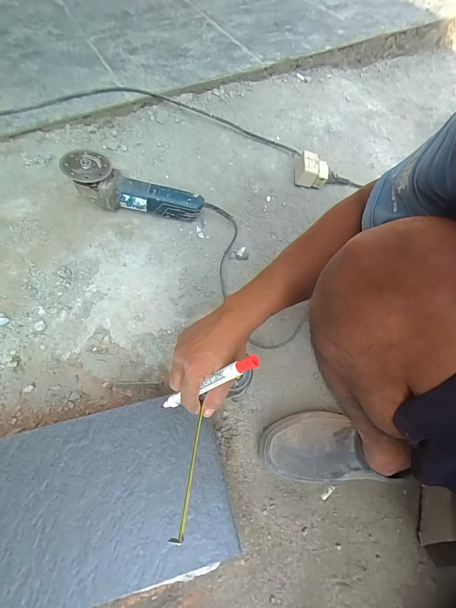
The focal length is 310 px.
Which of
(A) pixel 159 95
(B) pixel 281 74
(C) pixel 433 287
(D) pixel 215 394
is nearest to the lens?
(C) pixel 433 287

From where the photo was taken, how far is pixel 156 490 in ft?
1.40

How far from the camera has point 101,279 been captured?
634 mm

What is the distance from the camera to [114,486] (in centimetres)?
42.6

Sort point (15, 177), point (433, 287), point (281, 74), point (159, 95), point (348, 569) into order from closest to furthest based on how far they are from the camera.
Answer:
point (433, 287)
point (348, 569)
point (15, 177)
point (159, 95)
point (281, 74)

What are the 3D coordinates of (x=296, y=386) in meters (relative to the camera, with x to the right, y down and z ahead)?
(0.130, 0.156, 0.597)

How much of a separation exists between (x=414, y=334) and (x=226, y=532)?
14.56 inches

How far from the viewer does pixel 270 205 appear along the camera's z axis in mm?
783

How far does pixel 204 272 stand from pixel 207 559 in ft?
1.58

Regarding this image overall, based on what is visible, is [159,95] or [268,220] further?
[159,95]

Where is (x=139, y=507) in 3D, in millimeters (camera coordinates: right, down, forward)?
(-117, 270, 417)

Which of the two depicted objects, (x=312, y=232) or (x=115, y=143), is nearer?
(x=312, y=232)

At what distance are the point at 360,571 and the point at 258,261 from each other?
1.883 ft

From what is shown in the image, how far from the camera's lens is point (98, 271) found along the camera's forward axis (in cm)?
64.5

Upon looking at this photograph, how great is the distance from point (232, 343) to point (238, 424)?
253mm

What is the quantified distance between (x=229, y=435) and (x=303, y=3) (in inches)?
61.20

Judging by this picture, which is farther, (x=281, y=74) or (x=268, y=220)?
(x=281, y=74)

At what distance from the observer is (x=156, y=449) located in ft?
1.48

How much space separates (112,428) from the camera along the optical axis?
461 millimetres

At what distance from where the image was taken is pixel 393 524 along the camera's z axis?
504 millimetres

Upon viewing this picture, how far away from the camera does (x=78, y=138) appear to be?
2.692ft

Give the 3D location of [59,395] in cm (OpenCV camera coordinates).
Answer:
(-29.7, 16.1, 55.3)

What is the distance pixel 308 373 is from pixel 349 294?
0.43 metres
